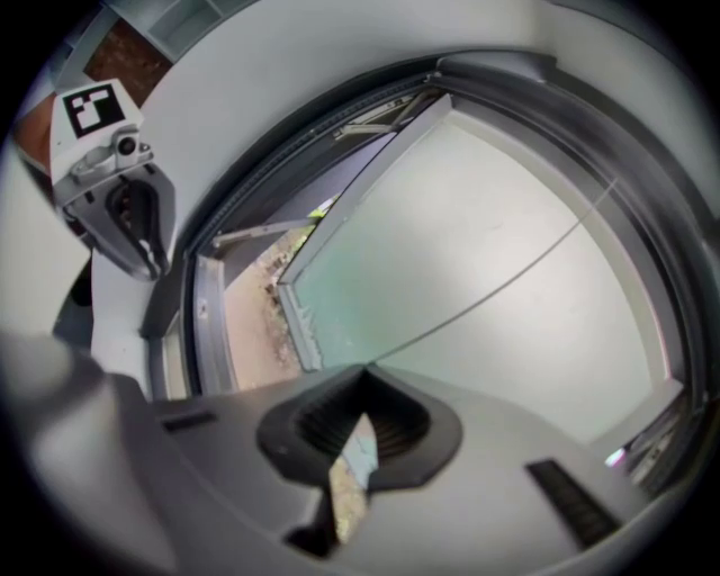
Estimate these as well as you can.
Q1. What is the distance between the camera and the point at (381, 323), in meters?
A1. 0.373 meters.

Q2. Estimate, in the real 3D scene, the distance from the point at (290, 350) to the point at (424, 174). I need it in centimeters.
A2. 177.2 centimeters.

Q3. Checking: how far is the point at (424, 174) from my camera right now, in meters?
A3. 0.337 meters.

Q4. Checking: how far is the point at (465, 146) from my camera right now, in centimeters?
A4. 28.0 centimeters.

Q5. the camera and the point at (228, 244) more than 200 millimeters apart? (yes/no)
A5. Yes.

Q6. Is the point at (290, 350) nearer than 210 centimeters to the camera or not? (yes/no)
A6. Yes.

